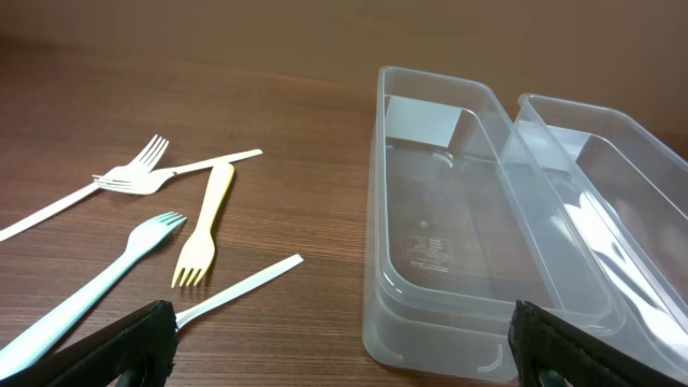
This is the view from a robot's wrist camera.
Which half of a non-mirrored copy of this photo contains the light blue fork at column 108, row 281, left or right?

Left.

Nudging the light blue fork at column 108, row 281 so it sits further from the image's vertical centre line means moving it which way, left or right?

Left.

